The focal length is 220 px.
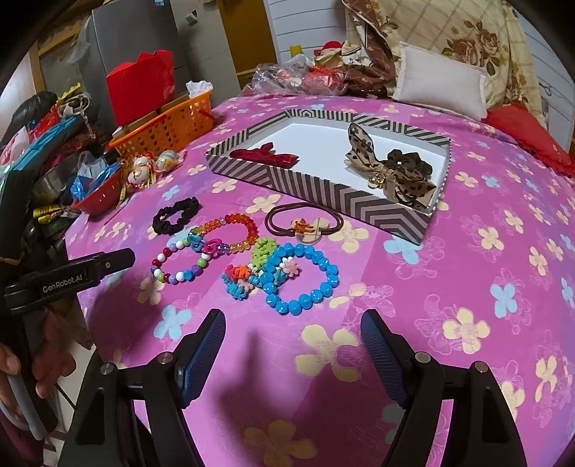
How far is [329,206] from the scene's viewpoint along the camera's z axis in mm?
224

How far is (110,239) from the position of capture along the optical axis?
287 mm

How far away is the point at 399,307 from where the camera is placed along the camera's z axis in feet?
0.49

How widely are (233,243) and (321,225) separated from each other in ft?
0.29

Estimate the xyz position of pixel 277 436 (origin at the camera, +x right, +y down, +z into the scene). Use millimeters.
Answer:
(-8, 115, 107)

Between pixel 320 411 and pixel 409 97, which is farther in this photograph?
pixel 409 97

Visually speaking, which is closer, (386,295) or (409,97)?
(386,295)

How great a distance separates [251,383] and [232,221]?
17.1 centimetres

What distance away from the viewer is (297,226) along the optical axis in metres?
0.21

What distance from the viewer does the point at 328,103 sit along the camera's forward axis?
54.7cm

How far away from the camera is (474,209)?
0.644 feet

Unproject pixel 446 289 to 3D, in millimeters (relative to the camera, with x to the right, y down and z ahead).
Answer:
(129, 28, 148)

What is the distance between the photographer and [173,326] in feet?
0.56

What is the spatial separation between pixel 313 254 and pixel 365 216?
2.55 inches

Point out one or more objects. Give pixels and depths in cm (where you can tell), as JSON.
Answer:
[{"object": "leopard bow", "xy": [381, 169], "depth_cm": 23.1}, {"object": "dark scrunchie", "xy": [410, 162], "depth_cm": 22.0}, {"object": "blue bead bracelet", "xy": [306, 278]}, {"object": "orange bead bracelet", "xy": [237, 230]}, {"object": "black scrunchie", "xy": [176, 216], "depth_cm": 28.0}, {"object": "brown hair tie", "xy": [302, 223]}]

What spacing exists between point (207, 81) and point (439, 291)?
1.85 metres

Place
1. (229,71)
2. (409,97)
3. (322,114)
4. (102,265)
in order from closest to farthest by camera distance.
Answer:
(102,265) < (322,114) < (409,97) < (229,71)

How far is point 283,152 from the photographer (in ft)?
1.10
